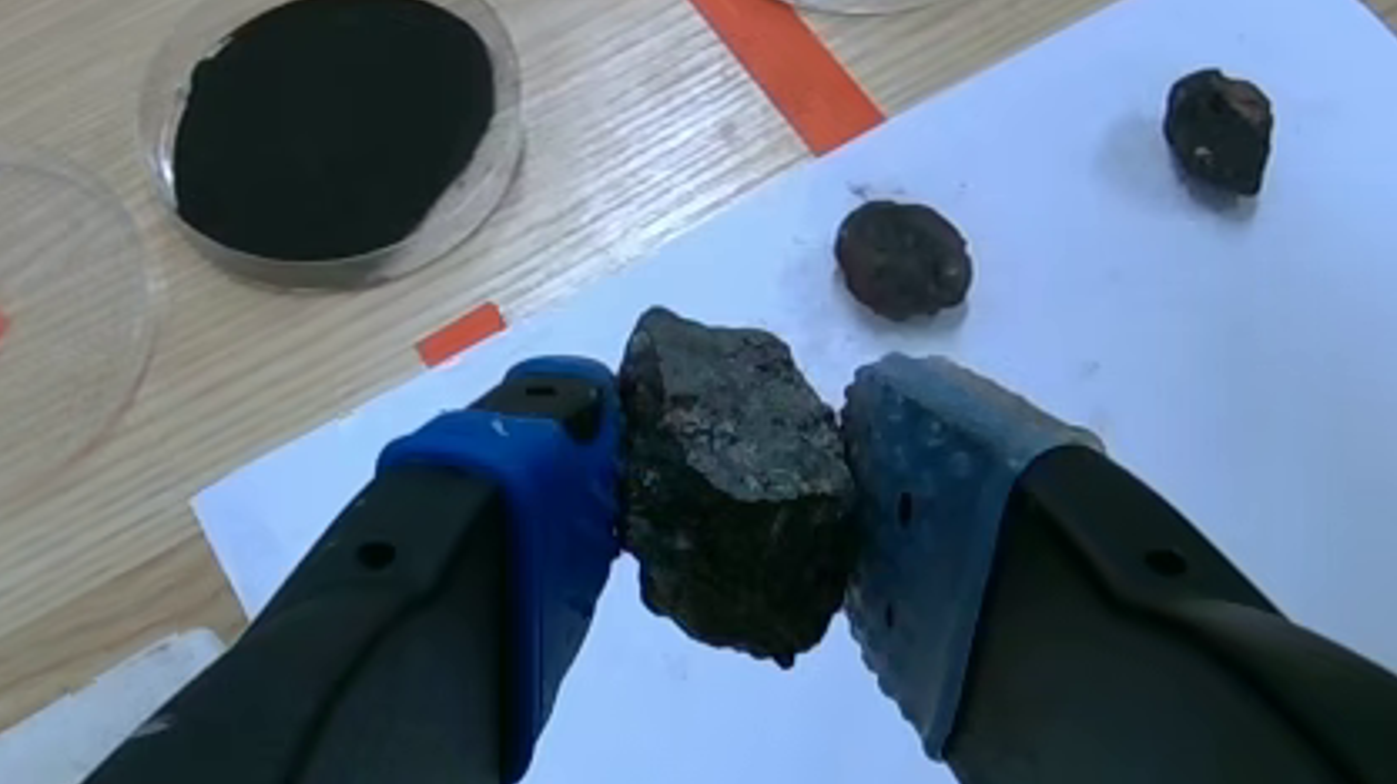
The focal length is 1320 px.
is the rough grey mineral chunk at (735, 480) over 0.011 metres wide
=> yes
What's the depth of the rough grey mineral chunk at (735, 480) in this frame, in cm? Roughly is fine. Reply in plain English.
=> The camera sees the rough grey mineral chunk at (735, 480) at a depth of 14 centimetres.
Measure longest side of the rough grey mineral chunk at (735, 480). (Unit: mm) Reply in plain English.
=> The length of the rough grey mineral chunk at (735, 480) is about 37 millimetres.
